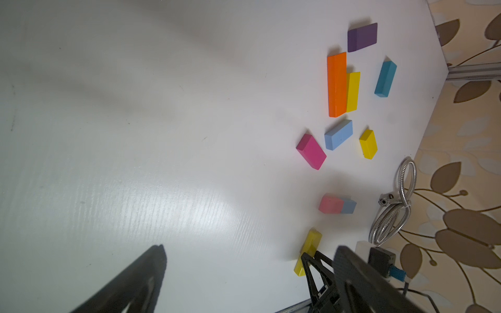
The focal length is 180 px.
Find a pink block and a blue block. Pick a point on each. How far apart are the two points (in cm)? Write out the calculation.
Pink block: pixel (308, 147), depth ~ 27.6 cm
Blue block: pixel (388, 68), depth ~ 34.2 cm
Offset across the image ~ 23.2 cm
Depth offset = 34.2 - 27.6 = 6.6 cm
Straight-line distance = sqrt(offset across the image**2 + depth offset**2) = sqrt(23.2**2 + 6.6**2) = 24.1 cm
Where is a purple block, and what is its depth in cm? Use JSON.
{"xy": [362, 36], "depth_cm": 27.8}
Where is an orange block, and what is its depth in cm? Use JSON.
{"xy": [336, 61], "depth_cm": 26.2}
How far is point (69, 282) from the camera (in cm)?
16.6
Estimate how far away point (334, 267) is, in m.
0.094
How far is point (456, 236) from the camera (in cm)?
53.7
